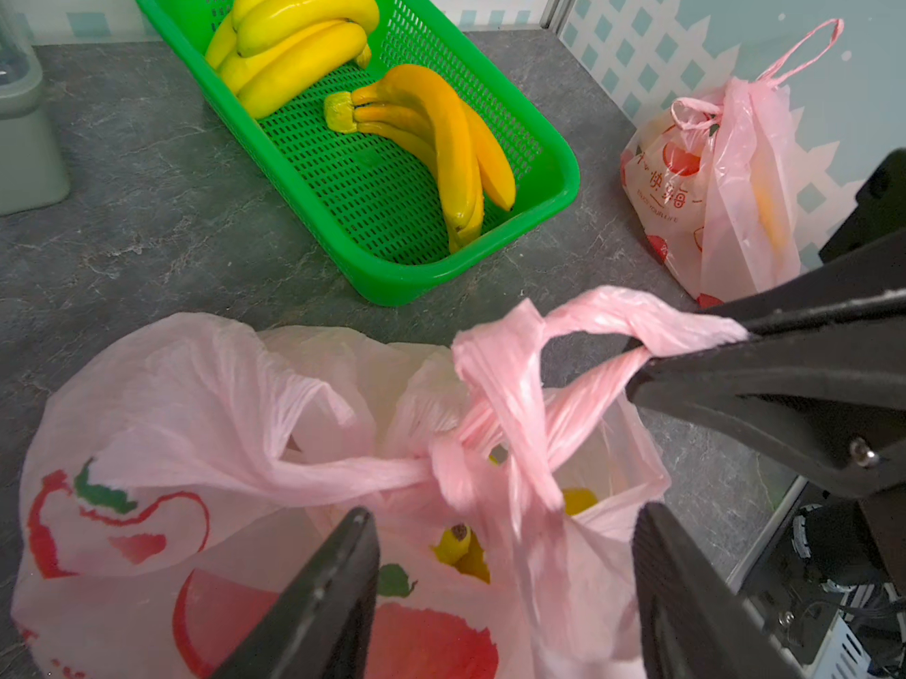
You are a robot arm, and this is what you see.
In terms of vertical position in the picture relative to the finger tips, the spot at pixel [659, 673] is further down.
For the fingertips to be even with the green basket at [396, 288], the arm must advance 22.9 centimetres.
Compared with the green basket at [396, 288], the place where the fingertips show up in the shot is lower.
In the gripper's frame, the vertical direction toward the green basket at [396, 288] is down.
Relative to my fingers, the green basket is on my left.
